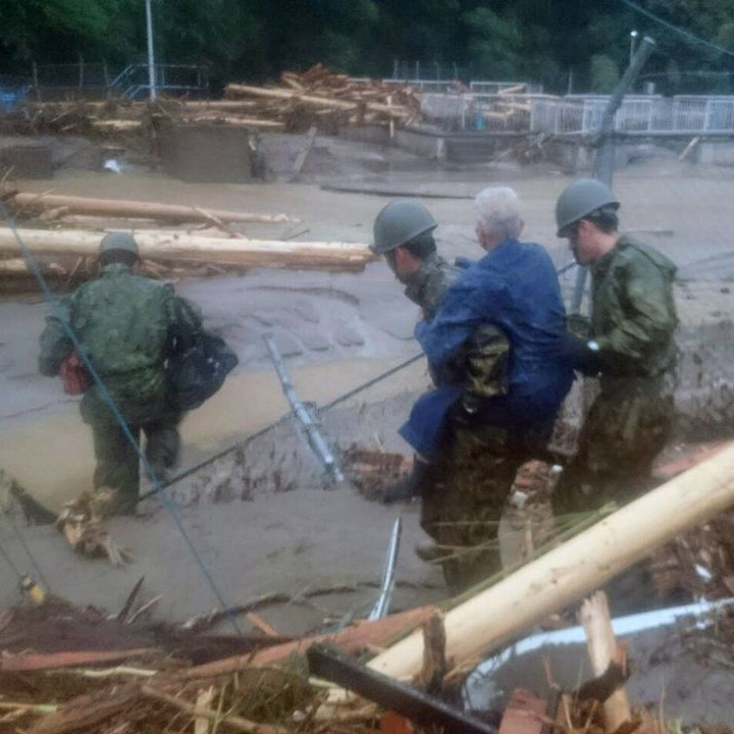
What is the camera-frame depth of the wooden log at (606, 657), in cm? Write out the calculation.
Edges: (592, 594), (620, 728)
Actual span parallel to the image plane ≈ 38.3 cm
Apparent span = √((620 - 592)² + (728 - 594)²) = 137 px
Focal length ≈ 990 px
Distance = focal length × actual span / apparent span = 990 × 38.3 / 137 = 276.8 cm
